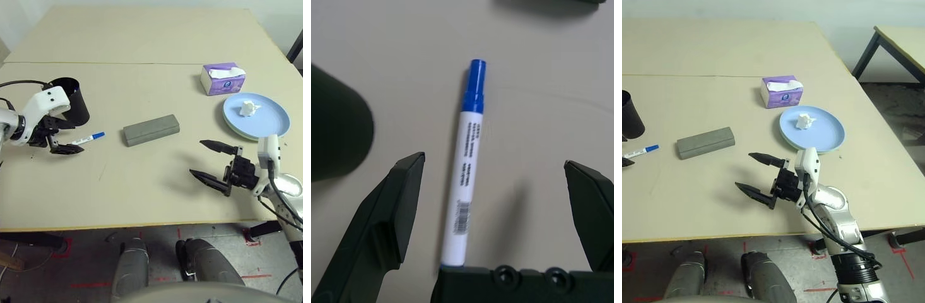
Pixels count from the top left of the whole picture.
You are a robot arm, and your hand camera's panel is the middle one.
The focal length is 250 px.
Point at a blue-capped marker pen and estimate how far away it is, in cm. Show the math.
Position in the image: (465, 178)
Opposite edges: (454, 161), (476, 164)
Size in the image = √((476 - 454)² + (164 - 161)²) = 22 px
Actual size ≈ 1.3 cm
Distance from the camera = focal length · actual size / size in the image = 250 · 1.3 / 22 = 14.8 cm
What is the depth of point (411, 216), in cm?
10.2
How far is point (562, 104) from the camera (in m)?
0.153
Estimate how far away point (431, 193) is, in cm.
15.9
